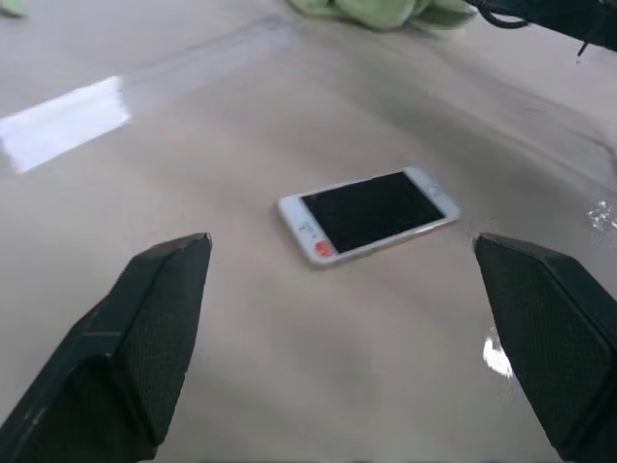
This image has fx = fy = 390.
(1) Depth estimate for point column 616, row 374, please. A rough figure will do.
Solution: 6 cm
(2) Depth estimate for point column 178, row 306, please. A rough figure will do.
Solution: 8 cm
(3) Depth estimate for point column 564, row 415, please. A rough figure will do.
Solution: 7 cm
